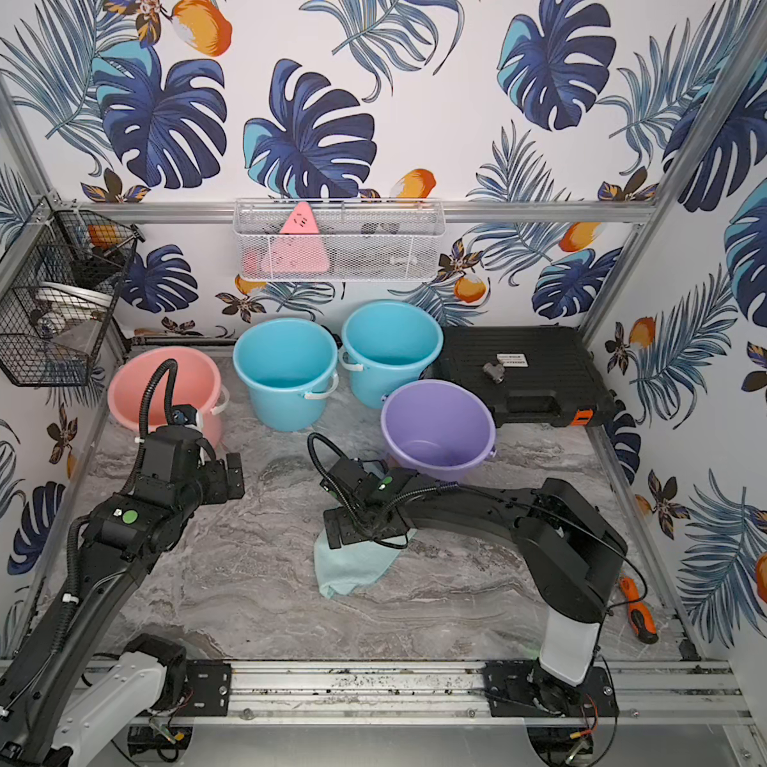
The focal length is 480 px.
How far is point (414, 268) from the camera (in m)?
0.920
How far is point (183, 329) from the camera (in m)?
1.281
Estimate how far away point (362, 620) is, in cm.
83.5
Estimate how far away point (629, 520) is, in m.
0.975
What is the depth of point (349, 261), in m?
0.903
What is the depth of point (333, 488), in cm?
74.0
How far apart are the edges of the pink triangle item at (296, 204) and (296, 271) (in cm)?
12.5
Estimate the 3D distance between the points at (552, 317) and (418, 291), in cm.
36.4
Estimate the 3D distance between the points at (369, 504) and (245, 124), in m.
0.680
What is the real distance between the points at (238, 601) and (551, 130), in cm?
100.5
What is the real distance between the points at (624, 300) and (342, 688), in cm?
101.0
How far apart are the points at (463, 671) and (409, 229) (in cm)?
81.8
